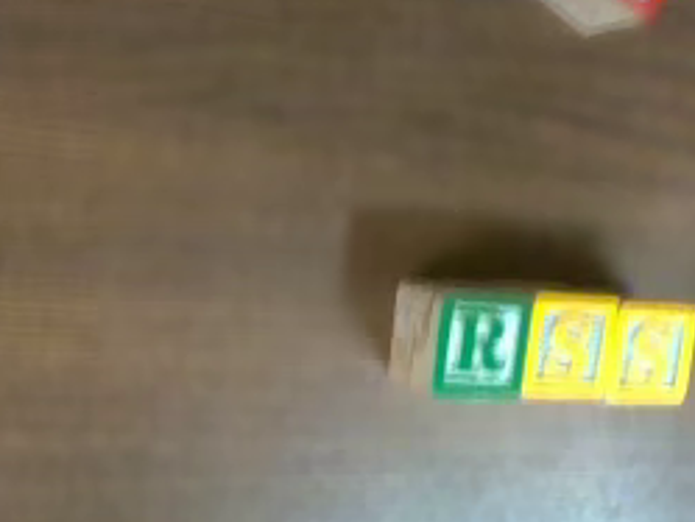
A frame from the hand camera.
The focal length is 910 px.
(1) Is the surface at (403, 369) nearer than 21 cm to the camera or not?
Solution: no
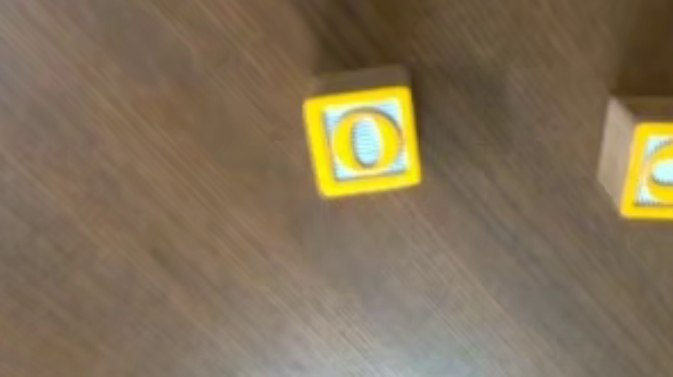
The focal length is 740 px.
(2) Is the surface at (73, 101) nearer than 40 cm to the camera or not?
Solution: yes
